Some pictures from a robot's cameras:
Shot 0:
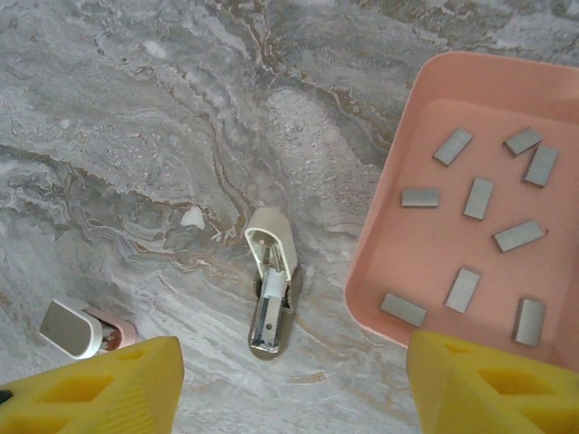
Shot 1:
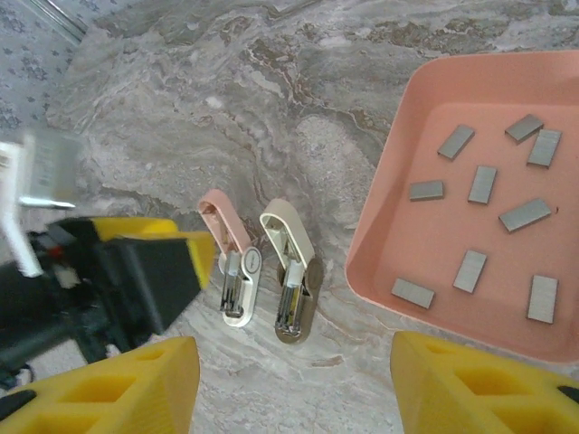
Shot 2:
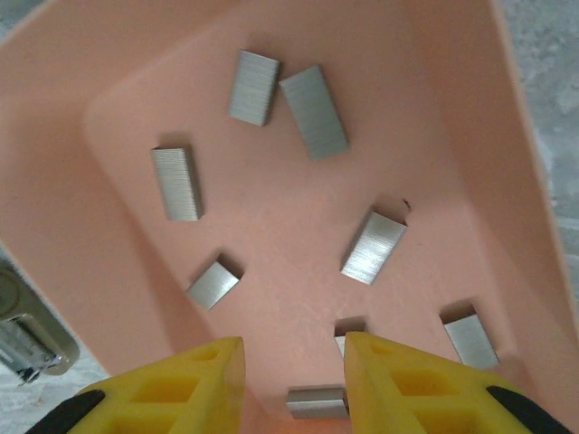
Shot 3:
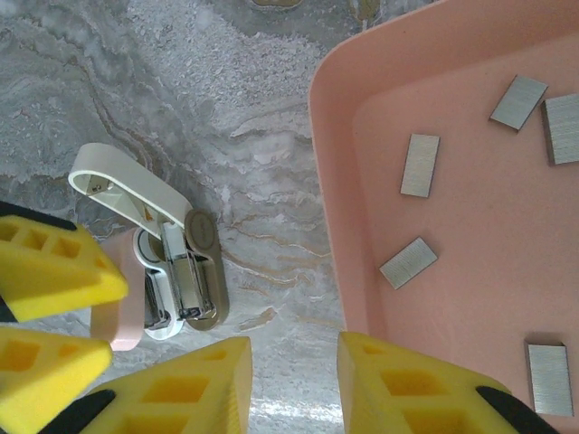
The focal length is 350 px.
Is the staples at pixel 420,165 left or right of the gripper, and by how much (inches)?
2.2 inches to the right
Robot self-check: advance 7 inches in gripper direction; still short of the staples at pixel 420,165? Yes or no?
No
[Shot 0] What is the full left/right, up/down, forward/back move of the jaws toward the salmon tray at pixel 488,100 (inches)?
5.4 inches to the right; 1.6 inches up; 7.3 inches forward
